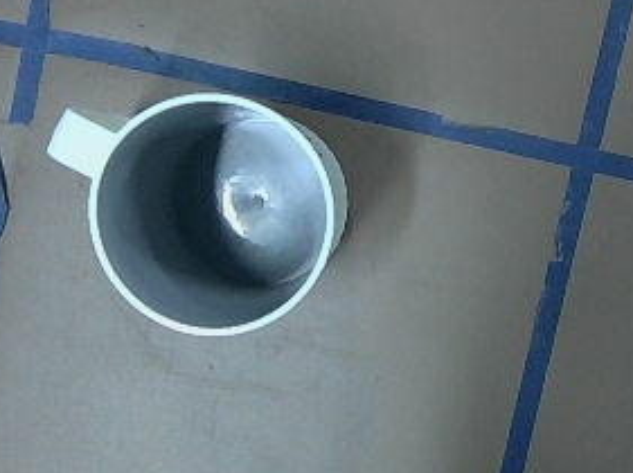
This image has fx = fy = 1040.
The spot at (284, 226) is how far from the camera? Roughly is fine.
Roughly 0.46m.

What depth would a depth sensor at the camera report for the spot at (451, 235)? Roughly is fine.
Roughly 0.45m.

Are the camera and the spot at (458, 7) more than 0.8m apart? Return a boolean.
False

